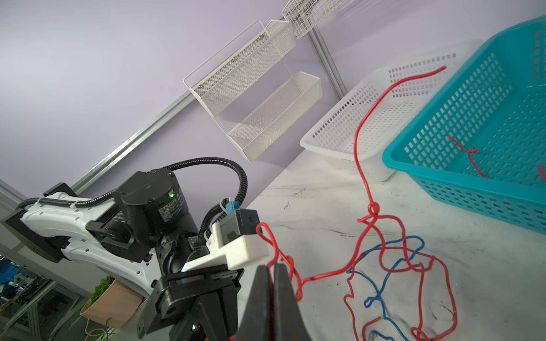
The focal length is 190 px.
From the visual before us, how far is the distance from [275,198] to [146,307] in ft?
1.514

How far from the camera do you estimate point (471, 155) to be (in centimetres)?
32.8

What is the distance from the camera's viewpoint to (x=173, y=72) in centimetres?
59.7

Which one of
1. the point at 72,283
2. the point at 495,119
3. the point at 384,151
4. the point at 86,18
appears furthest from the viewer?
the point at 72,283

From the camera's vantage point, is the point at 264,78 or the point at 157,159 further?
the point at 264,78

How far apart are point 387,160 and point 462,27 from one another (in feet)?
1.218

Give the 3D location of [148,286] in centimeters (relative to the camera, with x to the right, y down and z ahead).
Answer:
(-23.2, 21.8, 36.7)

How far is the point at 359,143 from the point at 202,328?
52.6 centimetres

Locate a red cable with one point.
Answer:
(268, 236)

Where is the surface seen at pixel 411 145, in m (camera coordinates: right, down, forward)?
(0.235, -0.030, 0.318)

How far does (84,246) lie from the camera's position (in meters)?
0.374

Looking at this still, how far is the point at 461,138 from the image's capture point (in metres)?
0.336

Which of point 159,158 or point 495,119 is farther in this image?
point 159,158

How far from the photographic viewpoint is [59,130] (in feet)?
1.741

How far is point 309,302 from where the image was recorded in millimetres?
324

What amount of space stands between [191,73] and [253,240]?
1.905ft

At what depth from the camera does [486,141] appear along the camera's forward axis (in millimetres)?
328

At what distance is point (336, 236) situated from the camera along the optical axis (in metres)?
0.383
